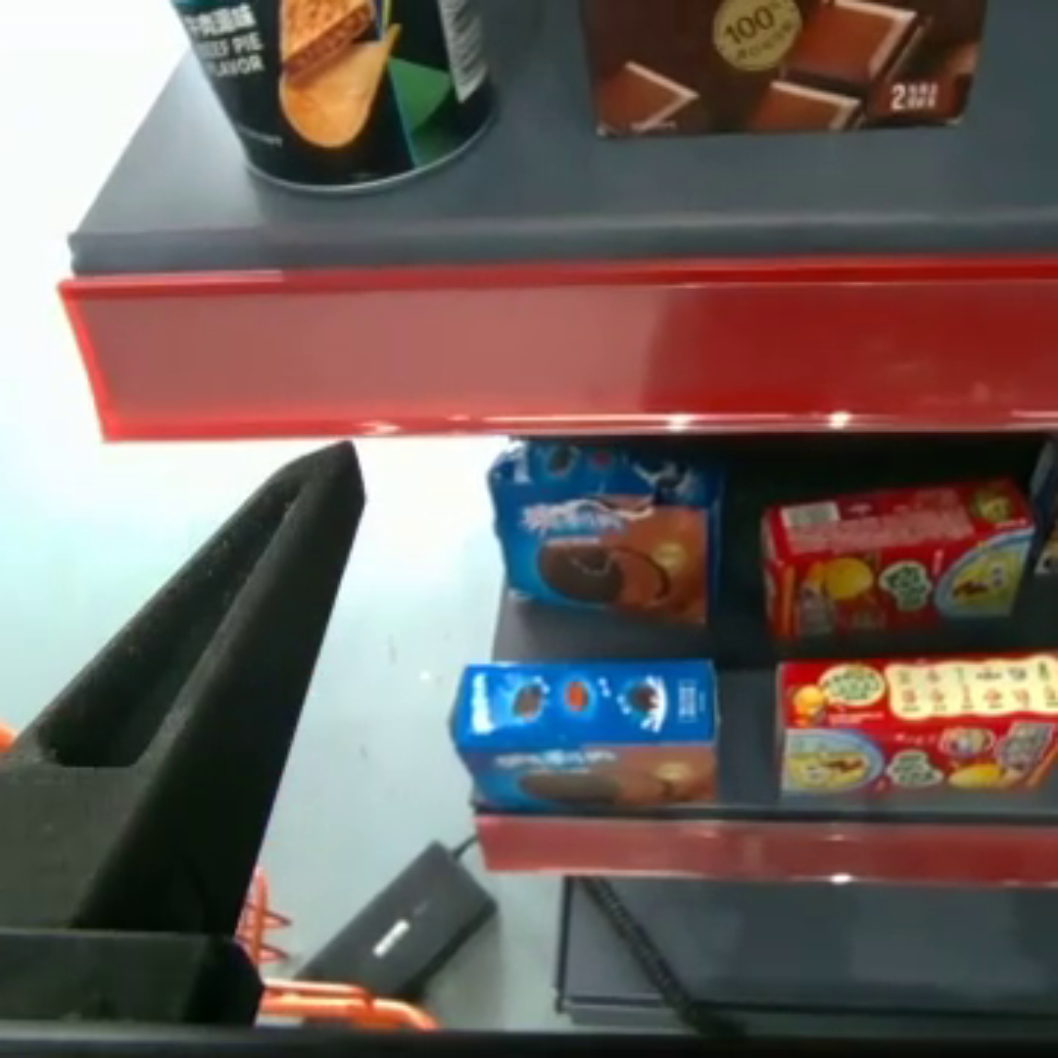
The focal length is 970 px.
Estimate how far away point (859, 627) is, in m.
0.59
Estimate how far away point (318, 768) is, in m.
1.16
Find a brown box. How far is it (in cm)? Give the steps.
Location: (700, 63)
Edges: (589, 67), (974, 67)
Size in the image = 974 - 589 = 385 px
Physical size: about 8.7 cm
Depth = focal length * physical size / size in the image = 970 * 8.7 / 385 = 21.9 cm
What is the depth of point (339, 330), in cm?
22.4
